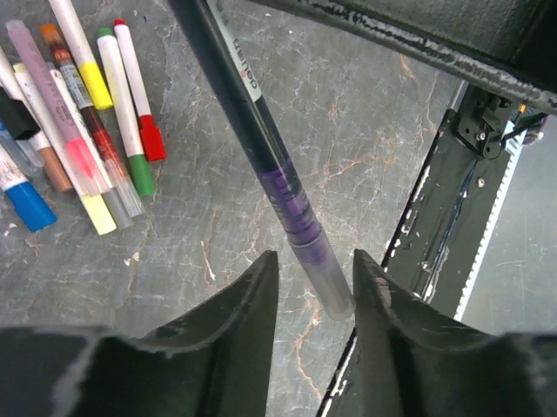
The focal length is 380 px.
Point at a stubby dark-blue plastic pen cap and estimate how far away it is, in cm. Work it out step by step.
Location: (37, 216)
Edge pixels: (15, 186), (45, 226)
Span in the image = √((45 - 15)² + (226 - 186)²) = 50 px
Actual span ≈ 3.1 cm
Distance from the camera = focal length · actual span / span in the image = 380 · 3.1 / 50 = 23.6 cm
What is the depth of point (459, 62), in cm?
6.8
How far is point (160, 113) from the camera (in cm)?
29.1
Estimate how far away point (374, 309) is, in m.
0.089
